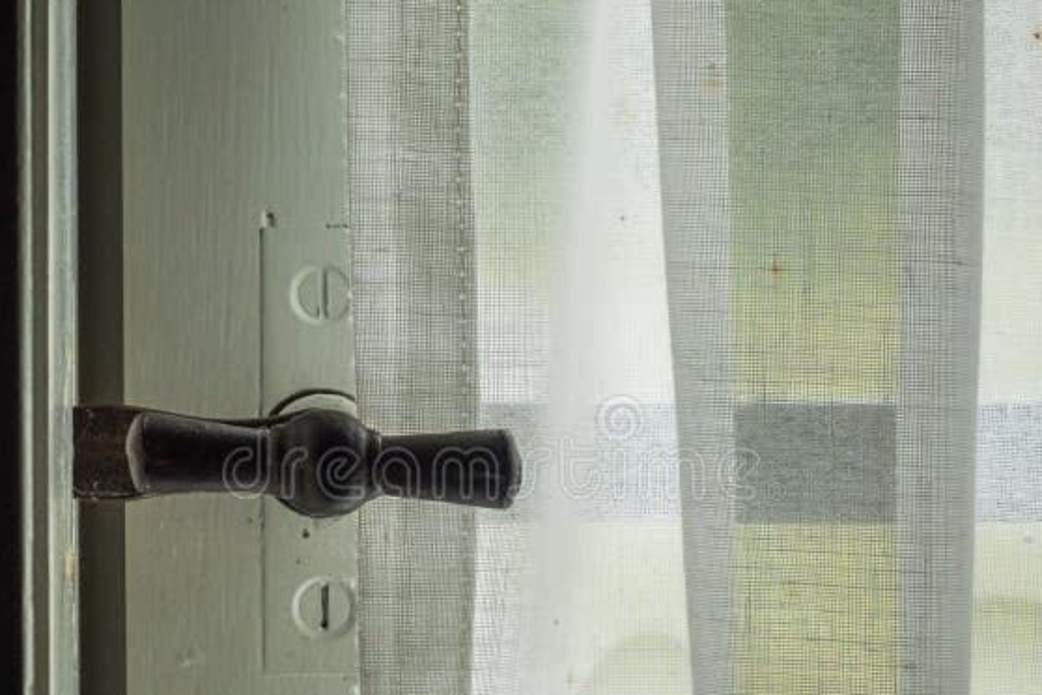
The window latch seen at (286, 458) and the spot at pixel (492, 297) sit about 6 cm from each other.
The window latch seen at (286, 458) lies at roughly 33 cm from the camera.
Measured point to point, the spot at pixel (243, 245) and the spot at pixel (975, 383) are 18 cm apart.
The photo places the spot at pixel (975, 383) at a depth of 34 cm.
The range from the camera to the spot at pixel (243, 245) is 35 cm.
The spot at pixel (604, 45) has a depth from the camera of 34 cm.
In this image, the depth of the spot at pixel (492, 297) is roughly 34 cm.
